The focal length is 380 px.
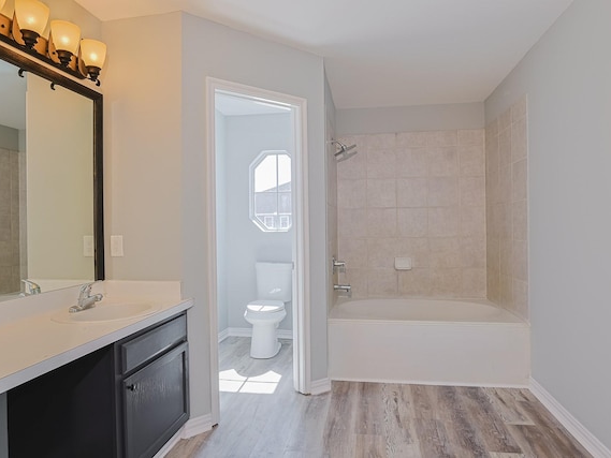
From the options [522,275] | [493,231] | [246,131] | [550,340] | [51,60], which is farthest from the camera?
[246,131]

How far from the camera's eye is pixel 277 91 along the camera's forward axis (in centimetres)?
246

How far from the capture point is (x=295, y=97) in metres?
2.55

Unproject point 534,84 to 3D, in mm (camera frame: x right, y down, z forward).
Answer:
(1575, -997, 2536)

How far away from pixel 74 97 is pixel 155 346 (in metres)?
1.38

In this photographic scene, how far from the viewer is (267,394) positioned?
2671 mm

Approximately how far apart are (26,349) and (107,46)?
1.73m

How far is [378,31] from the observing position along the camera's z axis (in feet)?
7.72

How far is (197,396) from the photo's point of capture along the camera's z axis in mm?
2184

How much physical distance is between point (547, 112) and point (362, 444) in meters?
2.30

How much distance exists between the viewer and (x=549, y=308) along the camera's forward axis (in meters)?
2.37

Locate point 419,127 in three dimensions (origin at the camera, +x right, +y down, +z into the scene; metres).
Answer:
(1.14, -1.02, 3.73)

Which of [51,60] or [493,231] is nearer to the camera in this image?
[51,60]

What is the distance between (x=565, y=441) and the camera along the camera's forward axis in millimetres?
1998

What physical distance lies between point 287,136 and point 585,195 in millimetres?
2809

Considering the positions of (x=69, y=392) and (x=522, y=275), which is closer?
(x=69, y=392)

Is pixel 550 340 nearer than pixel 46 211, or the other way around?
pixel 46 211

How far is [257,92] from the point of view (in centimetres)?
238

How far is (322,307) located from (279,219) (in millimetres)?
1595

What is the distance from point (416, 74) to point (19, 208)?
2792mm

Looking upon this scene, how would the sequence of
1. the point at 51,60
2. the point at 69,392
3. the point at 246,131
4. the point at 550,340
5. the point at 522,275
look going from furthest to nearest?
1. the point at 246,131
2. the point at 522,275
3. the point at 550,340
4. the point at 51,60
5. the point at 69,392

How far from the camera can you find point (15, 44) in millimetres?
1690

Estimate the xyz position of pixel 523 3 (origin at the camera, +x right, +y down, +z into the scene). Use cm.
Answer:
(120, -124, 202)
